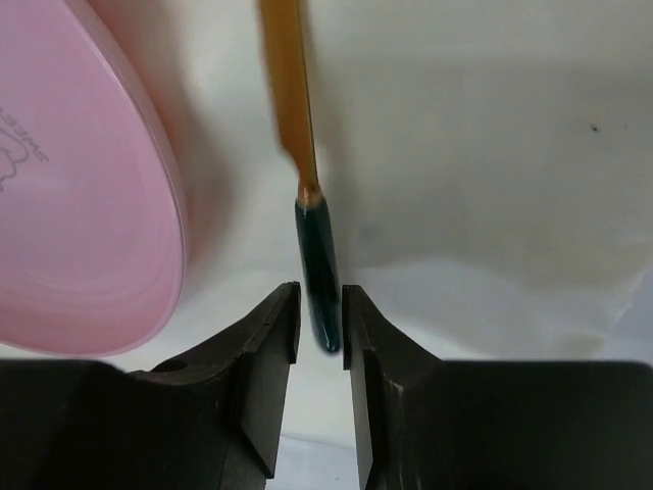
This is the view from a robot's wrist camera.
Measured from the camera, the gold utensil at (301, 174) is 13 cm away.
Measured from the camera, the point at (345, 255) is 15 cm away.
Measured from the camera, the point at (591, 347) is 16 cm away.
Measured from the camera, the point at (572, 459) is 3 cm away.
Measured from the camera, the point at (564, 104) is 11 cm away.
Measured from the camera, the point at (607, 61) is 10 cm away.
When the point at (542, 350) and the point at (248, 62) are compared by camera distance, the farther is the point at (542, 350).
Measured point to point, the point at (345, 255) and the gold utensil at (301, 174) are 4 cm apart.
